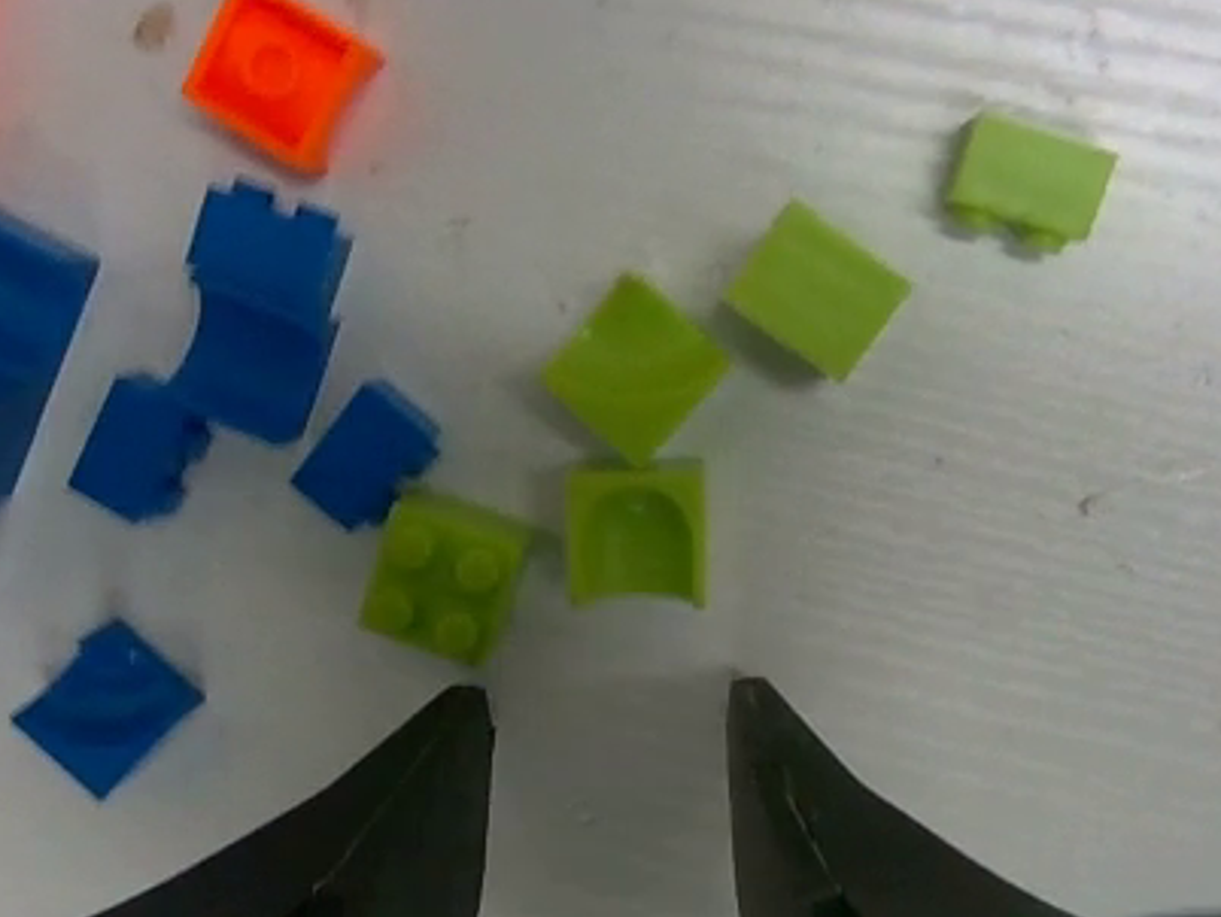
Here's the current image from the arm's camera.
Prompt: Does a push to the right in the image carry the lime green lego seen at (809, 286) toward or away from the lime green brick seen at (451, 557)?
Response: away from

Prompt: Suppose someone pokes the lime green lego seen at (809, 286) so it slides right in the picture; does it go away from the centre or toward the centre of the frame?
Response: away from the centre

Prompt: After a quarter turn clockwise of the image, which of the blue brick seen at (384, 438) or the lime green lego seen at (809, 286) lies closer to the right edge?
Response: the lime green lego

